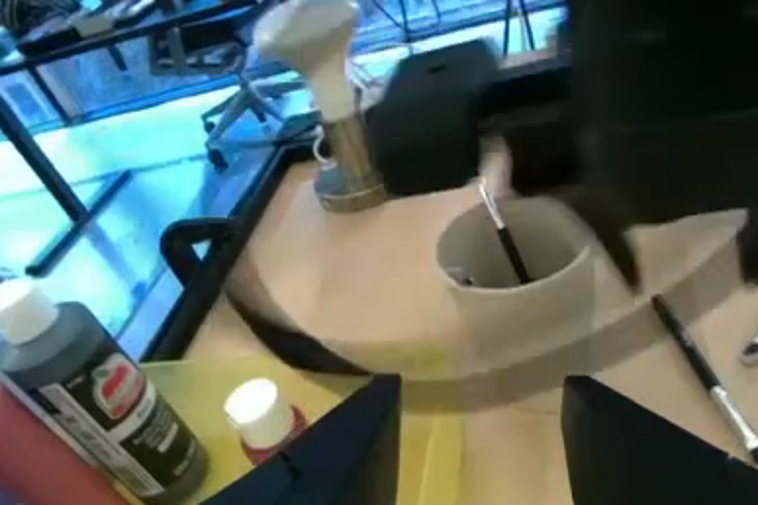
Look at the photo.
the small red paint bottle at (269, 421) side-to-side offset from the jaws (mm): 82 to the left
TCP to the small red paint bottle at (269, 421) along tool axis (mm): 161
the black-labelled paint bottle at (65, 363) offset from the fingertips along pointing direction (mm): 186
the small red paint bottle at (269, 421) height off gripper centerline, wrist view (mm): 103 down
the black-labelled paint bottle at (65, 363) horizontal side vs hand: left
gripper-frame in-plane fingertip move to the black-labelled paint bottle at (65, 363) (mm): 188 to the left and 85 down
